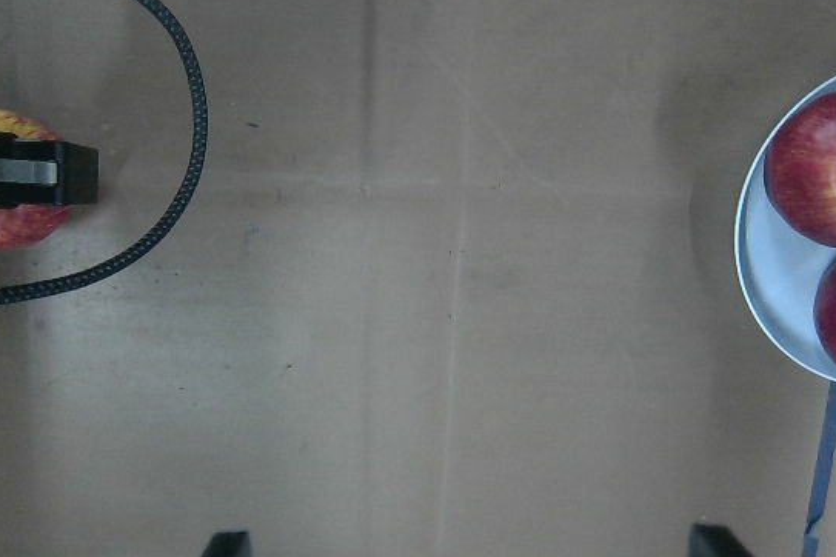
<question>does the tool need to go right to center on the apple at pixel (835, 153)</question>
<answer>yes</answer>
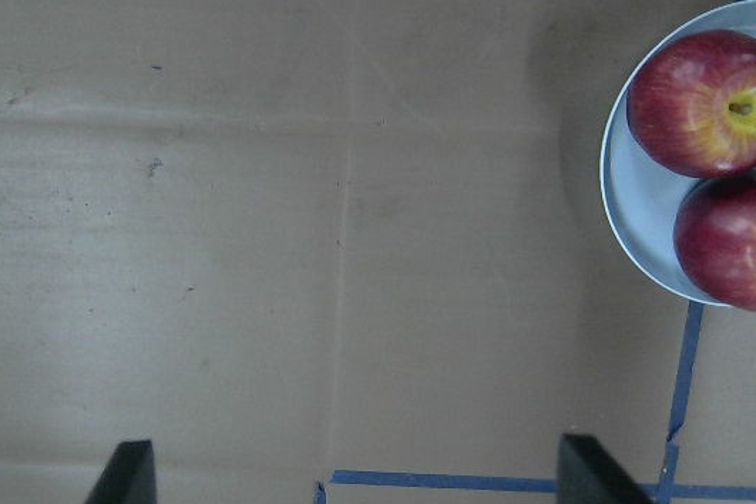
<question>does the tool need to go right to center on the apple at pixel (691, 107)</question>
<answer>yes</answer>
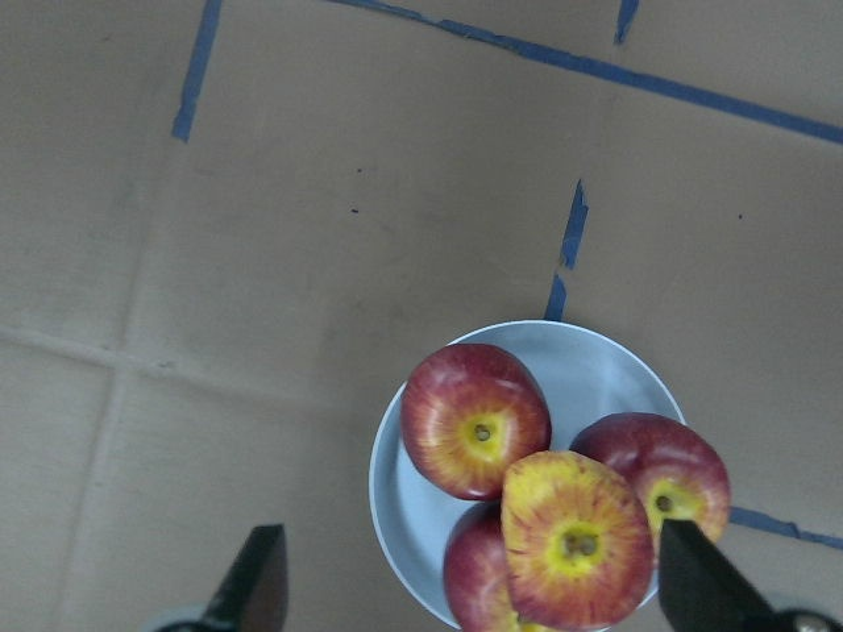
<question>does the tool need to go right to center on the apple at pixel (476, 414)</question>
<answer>yes</answer>
